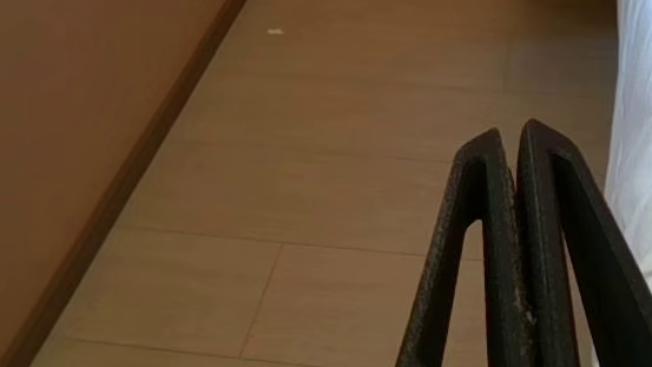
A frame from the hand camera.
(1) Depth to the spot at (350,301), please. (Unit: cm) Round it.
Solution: 107
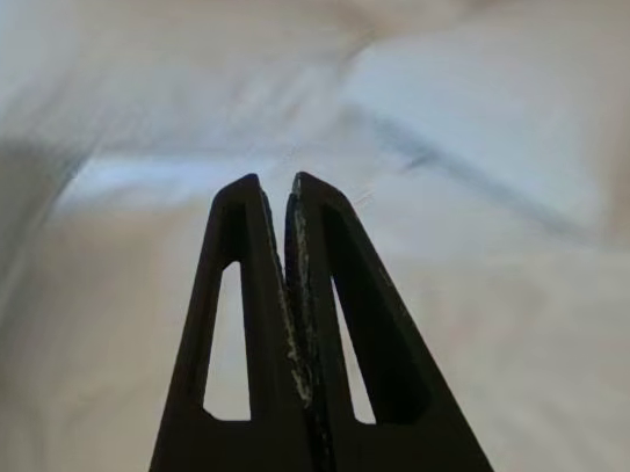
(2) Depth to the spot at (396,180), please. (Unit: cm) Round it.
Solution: 96
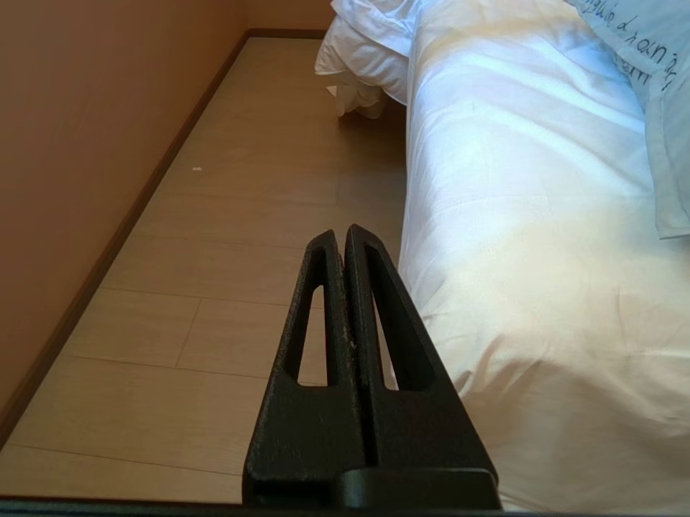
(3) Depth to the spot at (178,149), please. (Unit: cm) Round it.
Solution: 157
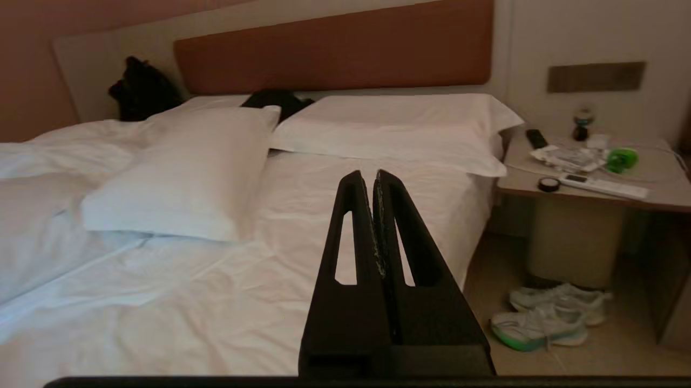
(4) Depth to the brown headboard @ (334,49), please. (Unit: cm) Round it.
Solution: 153
